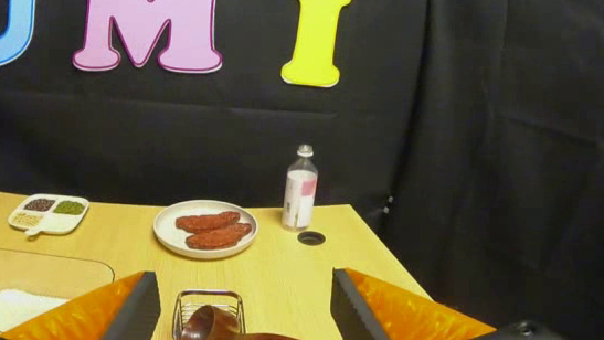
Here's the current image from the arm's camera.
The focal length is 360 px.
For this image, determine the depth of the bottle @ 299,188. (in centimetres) From where the picture was taken, the bottle @ 299,188 is about 70.6 cm away.
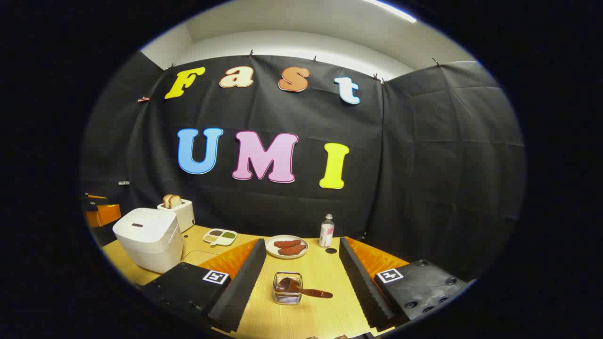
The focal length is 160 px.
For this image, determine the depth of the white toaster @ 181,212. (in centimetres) From where the picture was taken, the white toaster @ 181,212 is about 56.6 cm away.
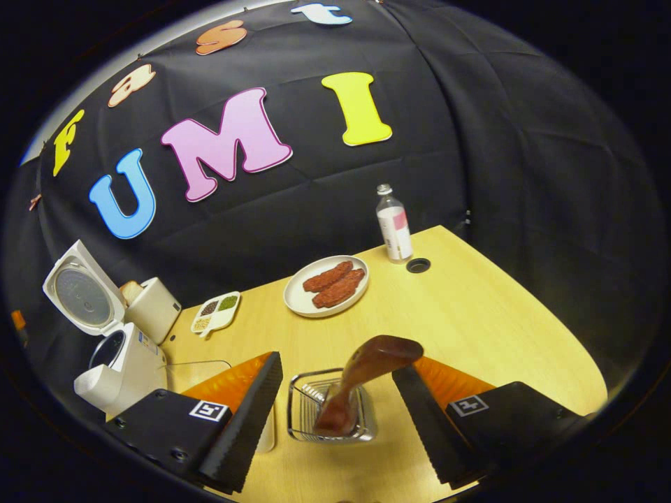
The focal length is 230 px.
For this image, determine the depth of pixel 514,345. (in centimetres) From where the picture was taken, pixel 514,345 is about 21.3 cm away.
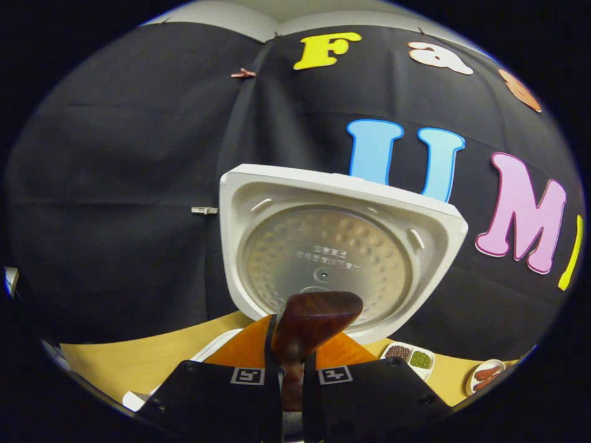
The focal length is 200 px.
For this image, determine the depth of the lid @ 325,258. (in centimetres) From where the picture was taken, the lid @ 325,258 is about 19.3 cm away.
